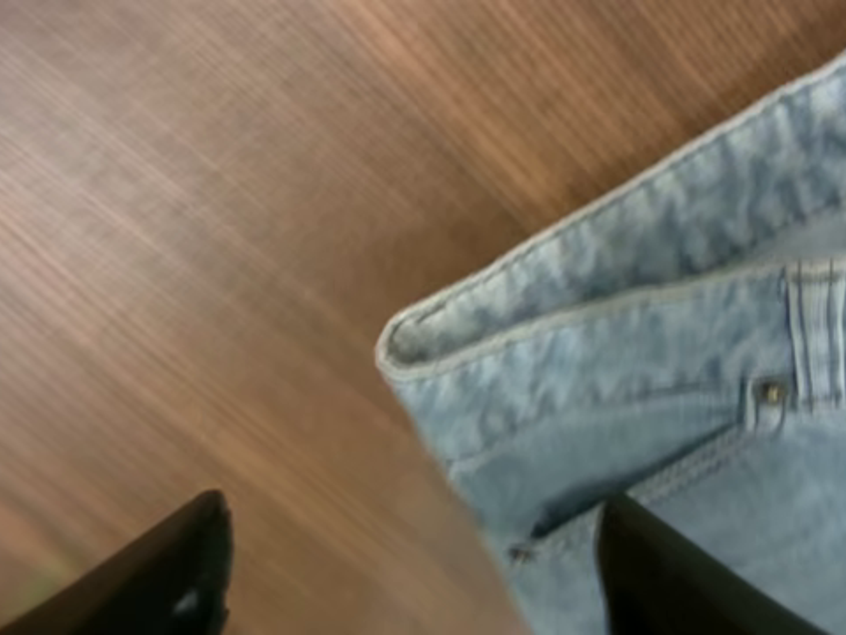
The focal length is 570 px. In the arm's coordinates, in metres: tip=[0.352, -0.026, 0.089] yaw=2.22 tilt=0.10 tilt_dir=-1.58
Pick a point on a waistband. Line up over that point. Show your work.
Waistband: pixel (615, 314)
Going straight down, the gripper lands at: (439, 312)
Offset right in the image ≈ 0.051 m
Offset up in the image ≈ 0.008 m
Image right, in the arm's axes = (cos(yaw), sin(yaw)) = (cos(2.22), sin(2.22)) = (-0.605, 0.797)
Image up, in the arm's axes = (-sin(yaw), cos(yaw)) = (-0.797, -0.605)
Move = offset right × image right + offset up × image up = 0.051 × (-0.605, 0.797) + 0.008 × (-0.797, -0.605) = (-0.037, 0.036) m
New position = tip + move = (0.352, -0.026) + (-0.037, 0.036) = (0.315, 0.010) m
Distance to move = √((-0.037)² + 0.036²) = 0.052 m
Lined up before the move (within 0.02 m)? 0.052 ≥ 0.02, so no
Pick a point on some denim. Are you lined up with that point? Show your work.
Denim: pixel (705, 355)
Going straight down, the gripper lands at: (439, 312)
Offset right in the image ≈ 0.080 m
Offset up in the image ≈ -0.005 m
Image right, in the arm's axes = (cos(yaw), sin(yaw)) = (cos(2.22), sin(2.22)) = (-0.605, 0.797)
Image up, in the arm's axes = (-sin(yaw), cos(yaw)) = (-0.797, -0.605)
Move = offset right × image right + offset up × image up = 0.080 × (-0.605, 0.797) + (-0.005) × (-0.797, -0.605) = (-0.044, 0.067) m
New position = tip + move = (0.352, -0.026) + (-0.044, 0.067) = (0.308, 0.041) m
Distance to move = √((-0.044)² + 0.067²) = 0.080 m
Lined up (within 0.02 m)? 0.080 ≥ 0.02, so no
